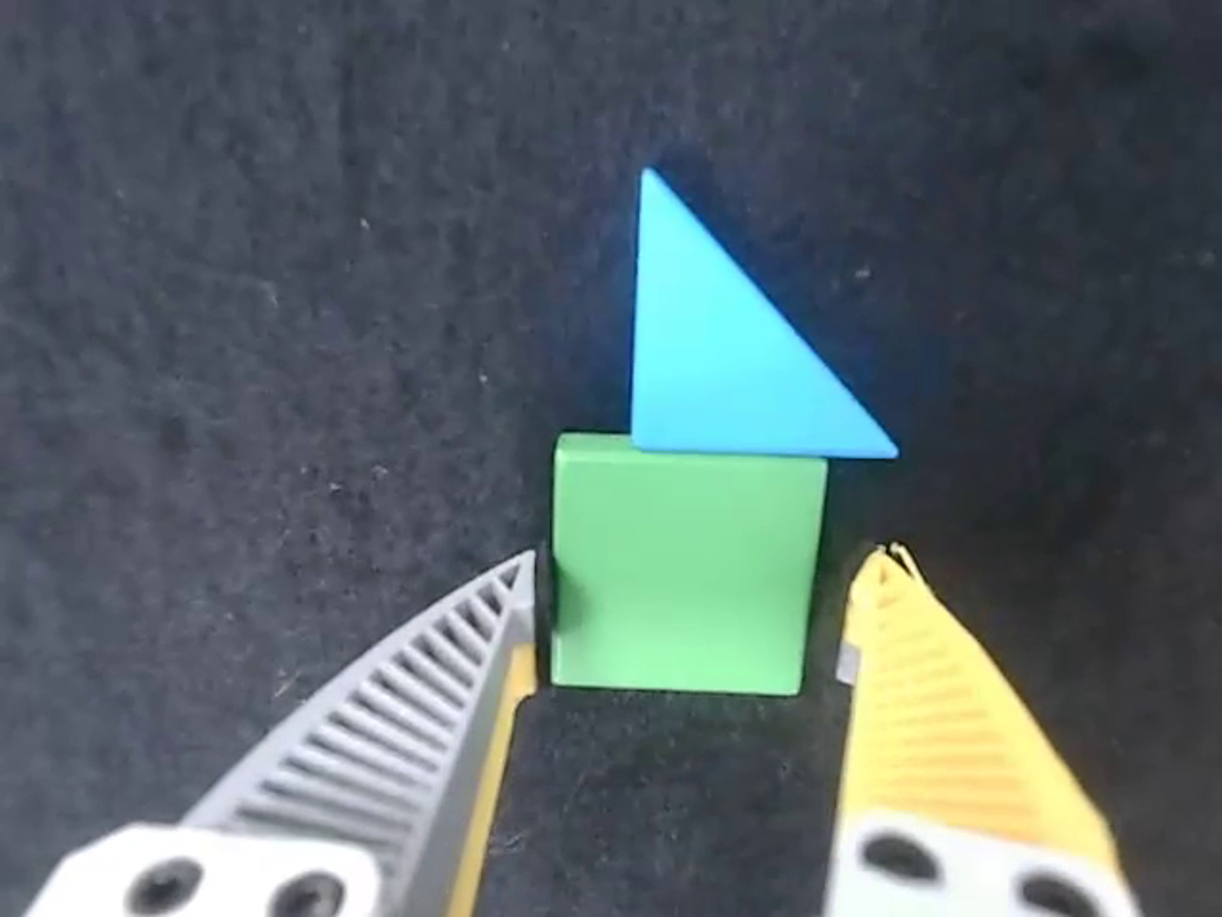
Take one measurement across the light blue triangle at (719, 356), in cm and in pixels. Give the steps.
Physical size: about 2.4 cm
Opposite edges: (630, 436), (776, 307)
Size in the image = sqrt((776 - 630)^2 + (436 - 307)^2) = 195 px
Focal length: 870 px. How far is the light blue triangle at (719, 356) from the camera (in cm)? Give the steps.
Distance from the camera = focal length * physical size / size in the image = 870 * 2.4 / 195 = 10.7 cm
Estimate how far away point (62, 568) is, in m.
0.126
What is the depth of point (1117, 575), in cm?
12.2
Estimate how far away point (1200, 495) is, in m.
0.118
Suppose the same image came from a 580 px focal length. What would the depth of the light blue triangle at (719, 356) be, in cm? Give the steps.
Distance from the camera = focal length * physical size / size in the image = 580 * 2.4 / 195 = 7.1 cm
